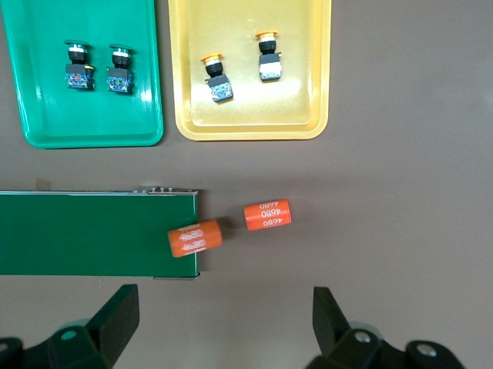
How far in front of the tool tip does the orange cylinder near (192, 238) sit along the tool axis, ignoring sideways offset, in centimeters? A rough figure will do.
around 32 centimeters

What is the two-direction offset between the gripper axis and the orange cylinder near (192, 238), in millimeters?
left 78 millimeters, down 66 millimeters

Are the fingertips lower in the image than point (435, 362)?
no

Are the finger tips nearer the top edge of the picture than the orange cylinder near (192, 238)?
no

